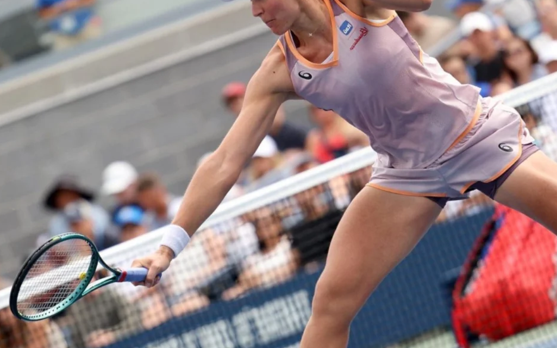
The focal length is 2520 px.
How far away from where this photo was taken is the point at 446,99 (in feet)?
30.5

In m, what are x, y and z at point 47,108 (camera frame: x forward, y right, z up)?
(24.91, -2.27, 0.65)

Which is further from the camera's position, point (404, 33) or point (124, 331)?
point (124, 331)

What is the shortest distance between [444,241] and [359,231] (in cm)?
797

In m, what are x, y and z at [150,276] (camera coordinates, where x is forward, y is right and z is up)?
(8.43, -0.43, -0.34)

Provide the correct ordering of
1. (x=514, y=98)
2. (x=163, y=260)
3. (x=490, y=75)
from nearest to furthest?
(x=163, y=260) < (x=514, y=98) < (x=490, y=75)

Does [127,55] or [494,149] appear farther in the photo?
[127,55]

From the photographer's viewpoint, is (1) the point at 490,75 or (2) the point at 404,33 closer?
(2) the point at 404,33

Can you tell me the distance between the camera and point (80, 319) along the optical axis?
1764 centimetres

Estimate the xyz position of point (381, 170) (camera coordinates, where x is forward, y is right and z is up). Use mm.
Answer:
(9620, 394, 14)

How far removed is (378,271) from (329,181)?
724 cm

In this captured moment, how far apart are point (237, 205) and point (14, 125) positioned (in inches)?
383

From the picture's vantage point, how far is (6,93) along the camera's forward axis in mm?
24868

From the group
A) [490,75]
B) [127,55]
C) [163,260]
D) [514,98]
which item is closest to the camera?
[163,260]

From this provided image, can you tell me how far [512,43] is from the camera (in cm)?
2001

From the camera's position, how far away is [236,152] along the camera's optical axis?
9.30 m

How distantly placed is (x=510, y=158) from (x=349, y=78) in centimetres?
70

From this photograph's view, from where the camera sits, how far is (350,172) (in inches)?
646

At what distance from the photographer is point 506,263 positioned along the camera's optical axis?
16.5 metres

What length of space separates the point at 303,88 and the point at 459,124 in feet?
1.95

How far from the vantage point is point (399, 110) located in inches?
361

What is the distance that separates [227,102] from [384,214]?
43.6 ft

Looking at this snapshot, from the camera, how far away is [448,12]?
79.0ft
